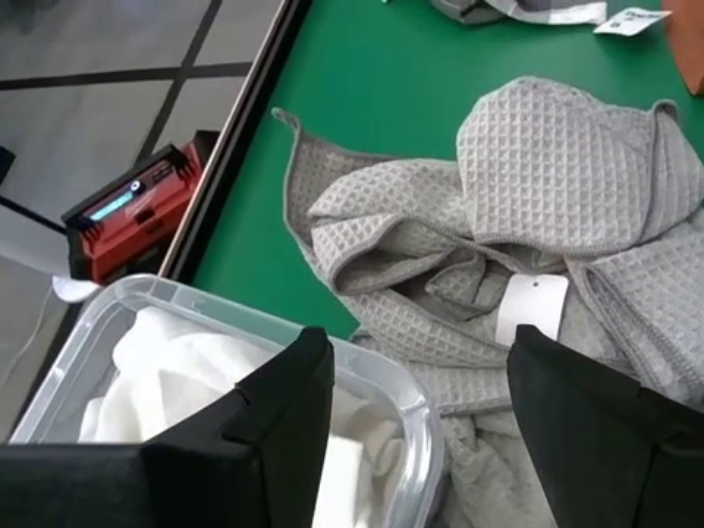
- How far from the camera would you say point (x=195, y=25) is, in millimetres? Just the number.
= 2252
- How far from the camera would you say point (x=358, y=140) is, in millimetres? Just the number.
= 426
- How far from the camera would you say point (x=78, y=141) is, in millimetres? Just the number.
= 2223
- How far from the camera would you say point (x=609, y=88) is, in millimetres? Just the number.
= 349
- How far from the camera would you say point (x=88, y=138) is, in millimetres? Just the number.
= 2197
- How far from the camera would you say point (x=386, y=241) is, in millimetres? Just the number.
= 305
